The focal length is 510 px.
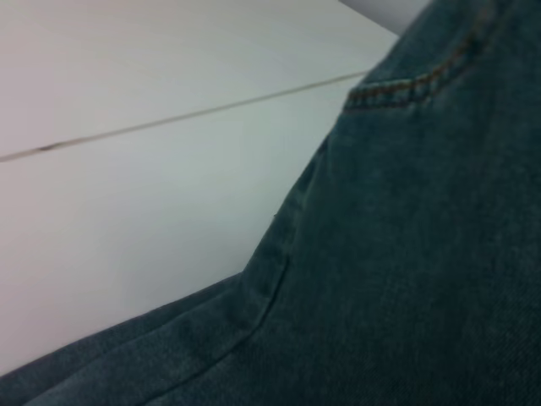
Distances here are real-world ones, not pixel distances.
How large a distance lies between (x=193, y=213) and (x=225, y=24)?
0.969 feet

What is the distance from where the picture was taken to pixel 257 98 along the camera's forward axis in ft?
1.40

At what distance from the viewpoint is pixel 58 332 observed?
0.23 meters

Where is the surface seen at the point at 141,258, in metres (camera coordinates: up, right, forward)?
(-0.028, -0.064, 0.269)

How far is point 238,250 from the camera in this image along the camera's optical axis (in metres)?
0.29

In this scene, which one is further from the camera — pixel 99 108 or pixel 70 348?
pixel 99 108

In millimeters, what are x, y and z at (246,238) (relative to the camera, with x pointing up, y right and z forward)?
(-19, -11, 299)

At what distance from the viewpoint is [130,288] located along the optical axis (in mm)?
253

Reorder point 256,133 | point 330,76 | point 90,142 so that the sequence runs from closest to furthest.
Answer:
1. point 90,142
2. point 256,133
3. point 330,76

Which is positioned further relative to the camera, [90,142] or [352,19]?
[352,19]

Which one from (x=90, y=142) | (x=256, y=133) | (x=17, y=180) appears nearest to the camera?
(x=17, y=180)

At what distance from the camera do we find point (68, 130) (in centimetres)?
33.7

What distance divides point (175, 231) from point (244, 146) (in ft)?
0.34

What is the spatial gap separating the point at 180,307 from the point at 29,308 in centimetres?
6.7

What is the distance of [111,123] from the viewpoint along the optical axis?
0.35 metres

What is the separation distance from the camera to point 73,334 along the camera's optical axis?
0.23 metres

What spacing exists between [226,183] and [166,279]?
0.09 metres

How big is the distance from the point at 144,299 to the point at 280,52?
33.2cm

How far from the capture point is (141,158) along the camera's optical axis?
13.09 inches

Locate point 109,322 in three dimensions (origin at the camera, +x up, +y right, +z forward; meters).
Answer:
(-0.054, -0.071, 0.237)

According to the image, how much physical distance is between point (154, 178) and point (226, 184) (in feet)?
0.15

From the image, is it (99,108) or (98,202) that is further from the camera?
(99,108)

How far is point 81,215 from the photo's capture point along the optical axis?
0.28m
